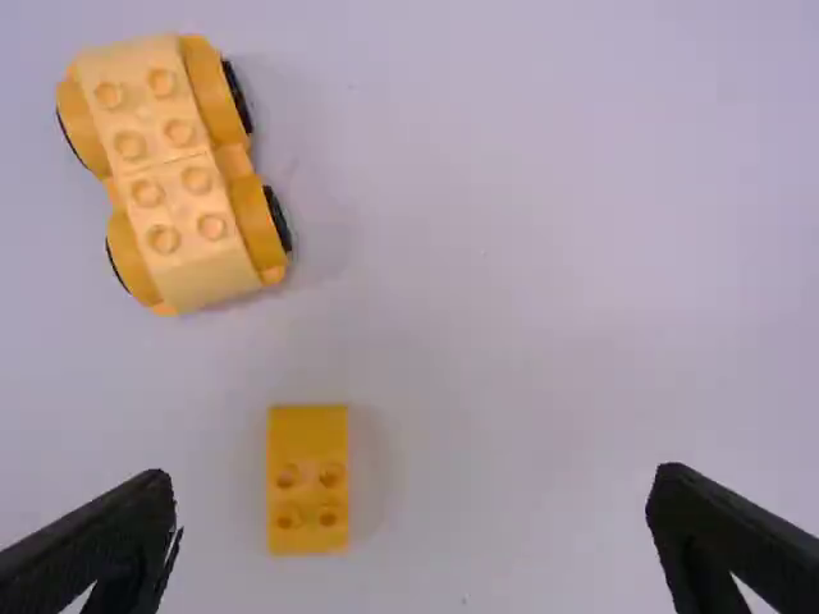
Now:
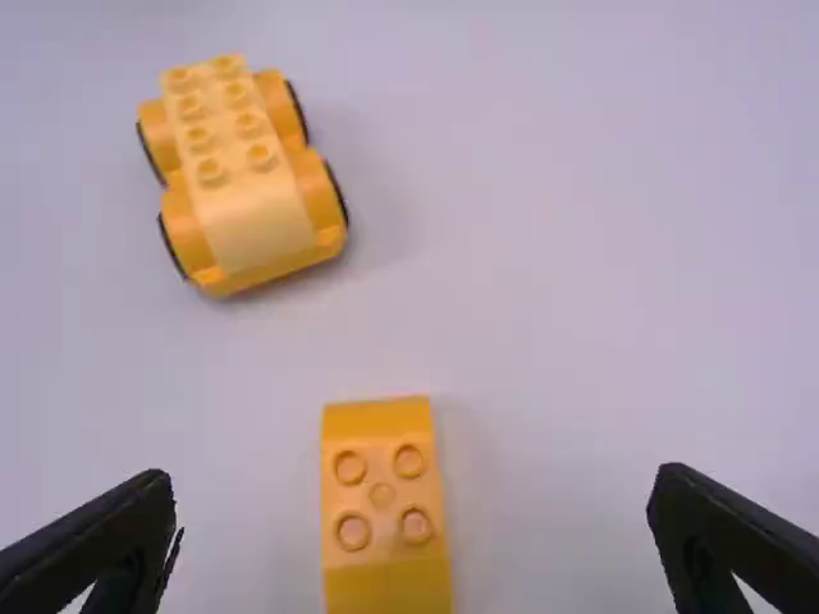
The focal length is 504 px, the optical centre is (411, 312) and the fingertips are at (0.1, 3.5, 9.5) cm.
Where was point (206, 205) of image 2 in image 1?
[150, 248]
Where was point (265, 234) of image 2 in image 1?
[212, 282]
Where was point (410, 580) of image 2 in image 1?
[323, 540]
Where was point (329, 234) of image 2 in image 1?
[273, 274]
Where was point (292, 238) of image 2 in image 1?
[237, 282]
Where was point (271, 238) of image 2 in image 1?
[218, 284]
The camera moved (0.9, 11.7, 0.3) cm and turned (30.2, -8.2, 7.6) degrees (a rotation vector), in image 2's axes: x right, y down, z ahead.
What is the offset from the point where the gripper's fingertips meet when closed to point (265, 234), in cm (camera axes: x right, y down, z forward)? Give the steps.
Same point in image 1: (212, 282)
Lens distortion: small
With the camera's turn undone = (212, 282) rotated by (-30.2, 8.2, -7.6) degrees = (289, 586)
Disparity in y = 586 − 234 = 352 px
Pixels from centre = 586 − 312 = 274 px
Depth = (focal length × move down − pixels from centre × move ahead) ÷ disparity = (504 × 11.7 − 274 × 0.3) ÷ 352 = (5896.8 − 82.2) ÷ 352 = 5814.6 ÷ 352 = 16.5 cm
Right of the camera = (x − centre x) × depth ÷ focal length = (265 − 411) × 16.5 ÷ 504 = -4.8 cm
Down from the camera = (y − centre y) × depth ÷ focal length = (234 − 312) × 16.5 ÷ 504 = -2.6 cm
Offset = (right, down, depth) − fingertips = (-4.8, -2.6, 16.5) − (0.1, 3.5, 9.5) = (-4.9, -6.1, 7.0) cm
Between the fingers? no
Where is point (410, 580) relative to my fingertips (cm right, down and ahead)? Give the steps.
Same point in image 1: (323, 540)
Lens distortion: small
With the camera's turn undone = (323, 540) rotated by (-30.2, 8.2, -7.6) degrees = (441, 1023)
Disparity in y = 1023 − 580 = 443 px
Pixels from centre = 1023 − 312 = 711 px
Depth = (focal length × move down − pixels from centre × move ahead) ÷ disparity = (504 × 11.7 − 711 × 0.3) ÷ 443 = (5896.8 − 213.3) ÷ 443 = 5683.5 ÷ 443 = 12.8 cm
Right of the camera = (x − centre x) × depth ÷ focal length = (410 − 411) × 12.8 ÷ 504 = 0.0 cm
Down from the camera = (y − centre y) × depth ÷ focal length = (580 − 312) × 12.8 ÷ 504 = 6.8 cm
Offset = (right, down, depth) − fingertips = (0.0, 6.8, 12.8) − (0.1, 3.5, 9.5) = (-0.1, 3.3, 3.3) cm
Between the fingers? no
